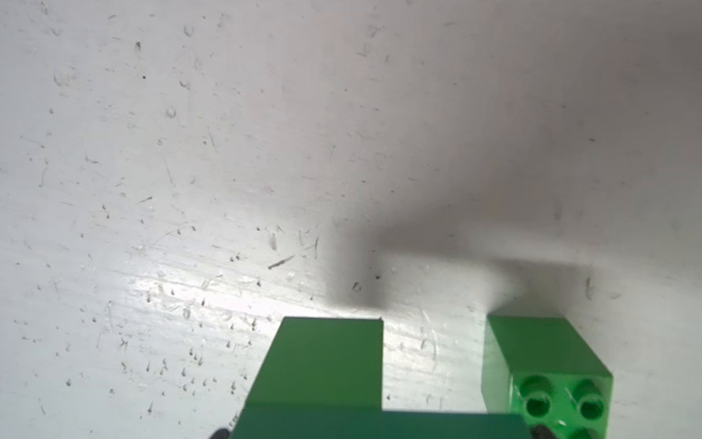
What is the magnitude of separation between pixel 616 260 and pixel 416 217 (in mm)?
78

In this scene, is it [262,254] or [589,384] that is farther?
[262,254]

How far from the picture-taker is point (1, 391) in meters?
0.195

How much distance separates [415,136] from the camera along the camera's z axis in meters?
0.151

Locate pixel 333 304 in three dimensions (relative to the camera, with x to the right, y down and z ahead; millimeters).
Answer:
(-6, 32, 170)

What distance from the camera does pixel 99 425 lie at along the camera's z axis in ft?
0.634

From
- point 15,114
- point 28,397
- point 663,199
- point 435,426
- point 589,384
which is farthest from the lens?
point 28,397

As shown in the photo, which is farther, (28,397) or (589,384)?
(28,397)

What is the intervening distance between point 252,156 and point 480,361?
118 mm

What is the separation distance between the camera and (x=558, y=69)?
0.464 ft

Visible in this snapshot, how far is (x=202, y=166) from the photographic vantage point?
0.162 meters

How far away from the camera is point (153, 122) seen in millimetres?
161

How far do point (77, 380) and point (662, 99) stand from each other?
0.255 metres

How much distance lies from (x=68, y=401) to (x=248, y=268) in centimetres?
10.1

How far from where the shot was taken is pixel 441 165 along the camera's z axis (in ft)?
0.501

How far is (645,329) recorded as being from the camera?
0.157 m

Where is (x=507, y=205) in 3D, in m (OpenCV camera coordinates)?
(0.059, -0.005, 0.153)

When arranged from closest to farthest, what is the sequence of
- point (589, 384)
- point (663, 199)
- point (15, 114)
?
point (589, 384) → point (663, 199) → point (15, 114)

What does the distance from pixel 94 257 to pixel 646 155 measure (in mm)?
215

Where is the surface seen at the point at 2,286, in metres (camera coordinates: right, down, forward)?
(-0.142, 0.025, 0.183)

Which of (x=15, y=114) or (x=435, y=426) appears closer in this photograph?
(x=435, y=426)

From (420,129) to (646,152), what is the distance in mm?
82

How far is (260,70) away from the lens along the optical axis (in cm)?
15.2
